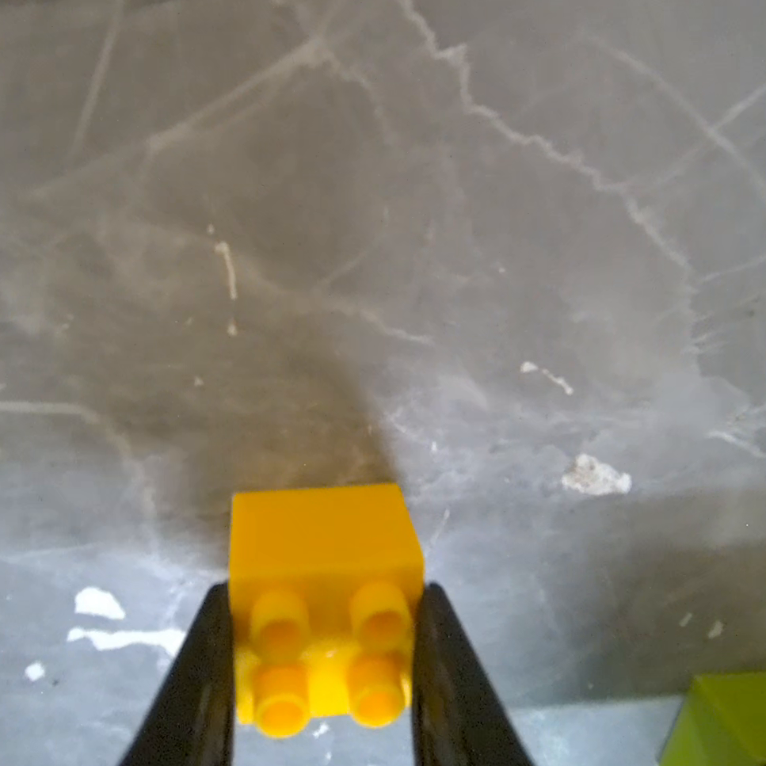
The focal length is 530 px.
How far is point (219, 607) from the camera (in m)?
0.086
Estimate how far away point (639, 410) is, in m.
0.102
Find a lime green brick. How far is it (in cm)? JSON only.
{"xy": [755, 720], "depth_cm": 12.1}
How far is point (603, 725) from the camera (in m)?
0.133
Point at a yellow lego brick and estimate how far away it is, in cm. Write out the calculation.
Pixel: (327, 562)
Opposite edges: (232, 616), (417, 605)
Apparent span = √((417 - 232)² + (616 - 605)²) = 185 px
True span ≈ 3.0 cm
Depth = focal length × true span / apparent span = 530 × 3.0 / 185 = 8.6 cm
